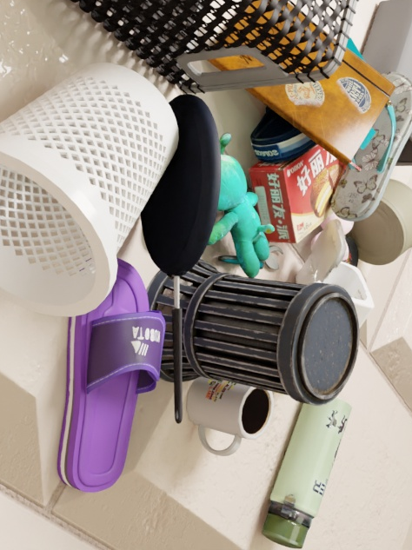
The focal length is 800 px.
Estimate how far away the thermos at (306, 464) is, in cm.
122.4
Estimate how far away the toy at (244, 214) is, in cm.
103.6
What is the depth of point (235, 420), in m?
1.014
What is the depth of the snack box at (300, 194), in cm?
118.1
